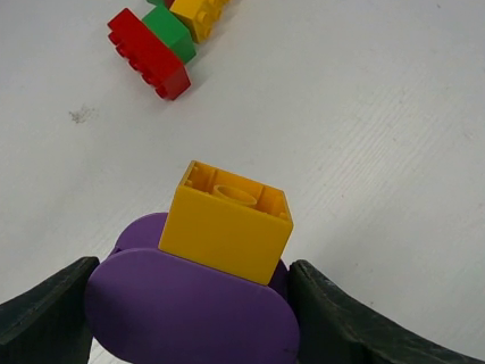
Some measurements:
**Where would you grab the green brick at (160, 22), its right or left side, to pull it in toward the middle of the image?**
right

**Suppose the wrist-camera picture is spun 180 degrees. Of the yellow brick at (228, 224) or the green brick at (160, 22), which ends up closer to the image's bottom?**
the green brick

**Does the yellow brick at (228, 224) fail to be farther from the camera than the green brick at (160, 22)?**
yes

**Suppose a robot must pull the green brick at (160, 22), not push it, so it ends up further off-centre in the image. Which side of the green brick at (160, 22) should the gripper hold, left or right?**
left

